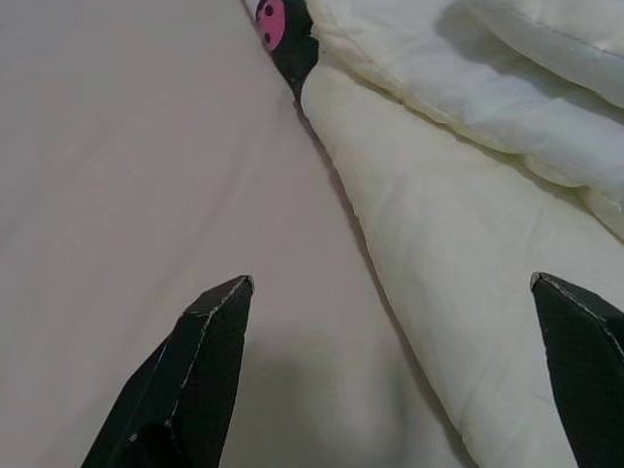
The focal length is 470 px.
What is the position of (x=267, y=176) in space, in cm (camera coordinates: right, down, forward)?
(-2.8, -3.7, 29.8)

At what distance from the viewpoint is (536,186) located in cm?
23.0

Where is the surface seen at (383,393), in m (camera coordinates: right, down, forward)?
(0.034, 0.076, 0.224)

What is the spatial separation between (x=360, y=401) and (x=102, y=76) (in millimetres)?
296

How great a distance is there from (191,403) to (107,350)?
0.618ft

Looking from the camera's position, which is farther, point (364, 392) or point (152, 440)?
point (364, 392)

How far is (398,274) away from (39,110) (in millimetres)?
277

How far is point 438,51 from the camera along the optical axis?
10.06 inches

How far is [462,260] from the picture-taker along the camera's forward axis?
213 mm

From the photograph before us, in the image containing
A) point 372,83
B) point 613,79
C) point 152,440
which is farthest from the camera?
point 372,83

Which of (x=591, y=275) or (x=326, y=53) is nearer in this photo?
(x=591, y=275)

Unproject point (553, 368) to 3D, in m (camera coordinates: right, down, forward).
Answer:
(0.050, 0.028, 0.096)

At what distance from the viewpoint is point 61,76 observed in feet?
1.166

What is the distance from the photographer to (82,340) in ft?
0.802

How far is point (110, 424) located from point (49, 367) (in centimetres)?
19.9

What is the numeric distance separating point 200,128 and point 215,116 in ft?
0.046

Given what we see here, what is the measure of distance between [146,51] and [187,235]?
17.7cm

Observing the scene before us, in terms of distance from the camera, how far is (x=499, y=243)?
0.705ft

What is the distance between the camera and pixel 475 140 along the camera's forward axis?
24.7 centimetres

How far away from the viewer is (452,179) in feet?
0.774

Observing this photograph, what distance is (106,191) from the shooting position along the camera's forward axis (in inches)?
11.68

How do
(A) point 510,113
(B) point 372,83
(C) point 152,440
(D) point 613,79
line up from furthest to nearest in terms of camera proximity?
1. (B) point 372,83
2. (A) point 510,113
3. (D) point 613,79
4. (C) point 152,440

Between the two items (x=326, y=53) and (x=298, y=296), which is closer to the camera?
(x=298, y=296)
